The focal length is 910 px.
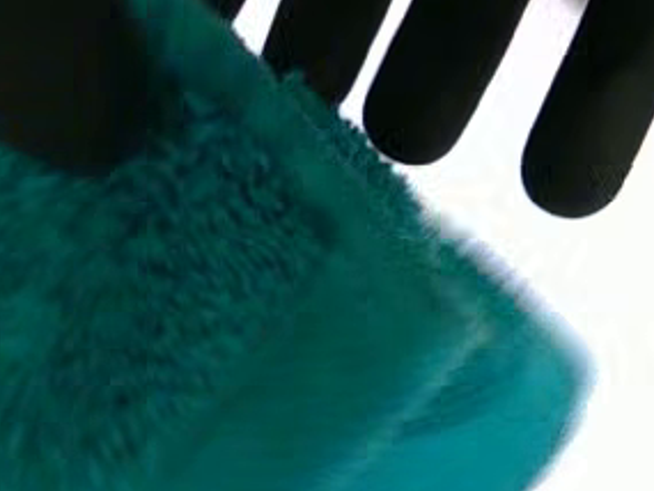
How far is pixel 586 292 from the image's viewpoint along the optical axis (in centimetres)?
32.5

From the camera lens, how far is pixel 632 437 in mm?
278

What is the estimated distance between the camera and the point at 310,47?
13.9 centimetres

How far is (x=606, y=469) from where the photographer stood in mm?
258

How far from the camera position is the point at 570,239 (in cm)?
34.5
